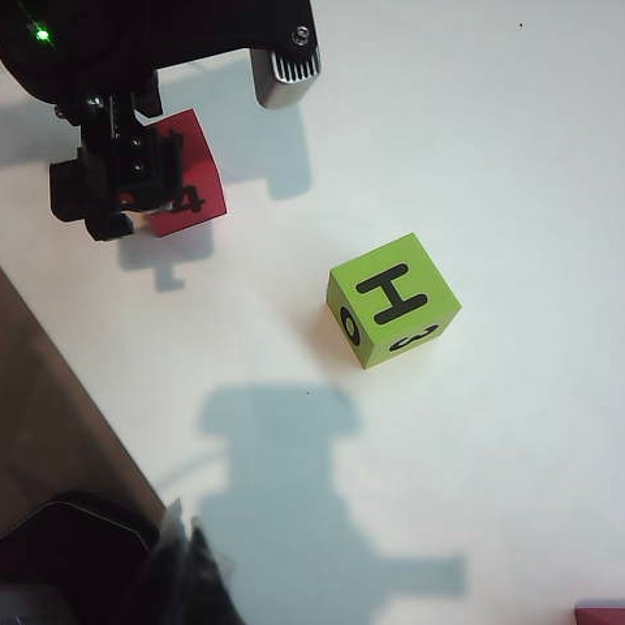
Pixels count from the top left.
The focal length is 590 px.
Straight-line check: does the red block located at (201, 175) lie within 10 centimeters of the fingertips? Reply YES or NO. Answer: NO
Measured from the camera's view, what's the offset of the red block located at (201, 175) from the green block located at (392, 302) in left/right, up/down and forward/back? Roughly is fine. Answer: left: 11 centimeters, up: 8 centimeters, forward: 4 centimeters
